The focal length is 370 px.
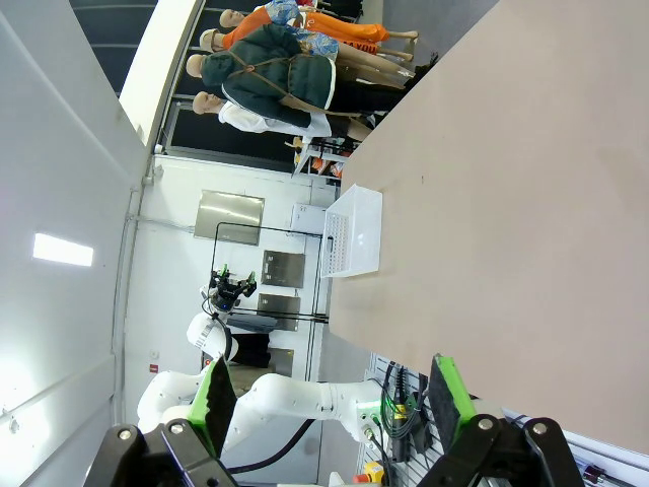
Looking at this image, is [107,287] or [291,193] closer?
[107,287]

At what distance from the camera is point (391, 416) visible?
2.981 ft

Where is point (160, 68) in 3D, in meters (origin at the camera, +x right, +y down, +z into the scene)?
(-2.026, -2.316, 3.816)

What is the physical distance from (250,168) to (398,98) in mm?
2512

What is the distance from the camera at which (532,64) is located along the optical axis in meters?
0.39

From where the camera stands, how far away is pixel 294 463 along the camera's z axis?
12.992 feet

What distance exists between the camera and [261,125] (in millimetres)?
2250

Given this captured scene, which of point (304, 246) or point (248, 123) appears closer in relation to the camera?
point (248, 123)

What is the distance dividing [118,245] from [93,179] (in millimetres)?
983

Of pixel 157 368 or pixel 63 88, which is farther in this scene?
pixel 157 368

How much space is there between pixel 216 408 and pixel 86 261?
3.25 metres

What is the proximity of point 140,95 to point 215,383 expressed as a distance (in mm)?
4659

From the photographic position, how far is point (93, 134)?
94.60 inches

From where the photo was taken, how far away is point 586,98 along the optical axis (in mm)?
303

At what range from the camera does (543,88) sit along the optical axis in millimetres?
371

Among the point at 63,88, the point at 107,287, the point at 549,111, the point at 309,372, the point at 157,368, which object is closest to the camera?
the point at 549,111

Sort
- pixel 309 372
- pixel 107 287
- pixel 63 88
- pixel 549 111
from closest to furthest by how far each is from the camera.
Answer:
pixel 549 111 → pixel 63 88 → pixel 107 287 → pixel 309 372

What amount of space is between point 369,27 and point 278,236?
2.48m

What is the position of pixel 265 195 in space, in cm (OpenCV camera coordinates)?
(-70.8, -72.2, 425.4)

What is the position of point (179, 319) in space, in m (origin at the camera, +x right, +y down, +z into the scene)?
(-1.623, 0.692, 3.865)

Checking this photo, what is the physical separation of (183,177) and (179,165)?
0.491 feet

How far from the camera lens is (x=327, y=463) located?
3663 mm

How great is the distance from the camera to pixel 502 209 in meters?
0.45
